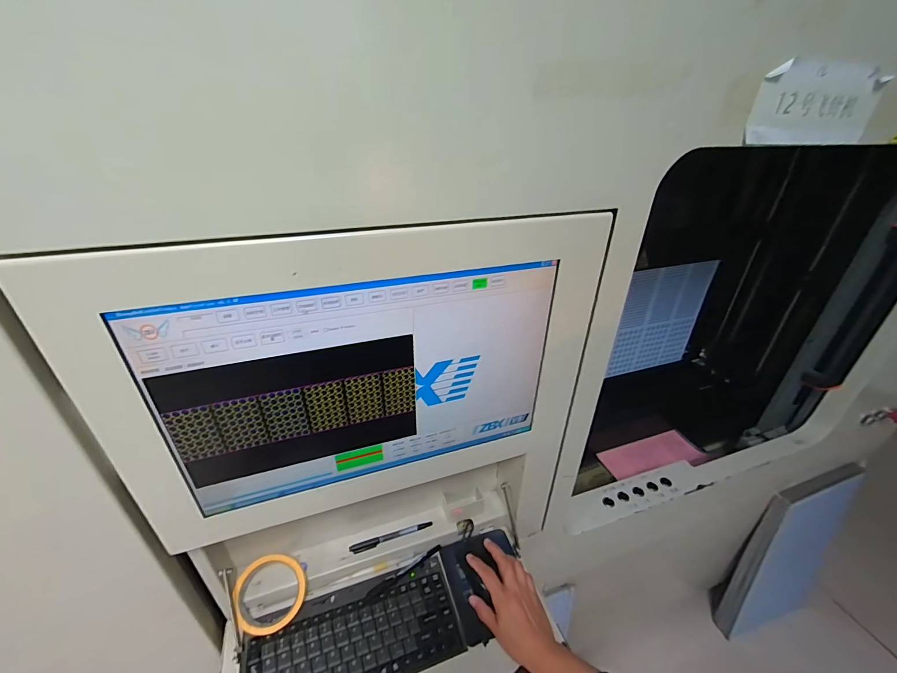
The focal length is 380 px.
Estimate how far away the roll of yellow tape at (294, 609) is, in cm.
55.5
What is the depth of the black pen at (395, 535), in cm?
62.9
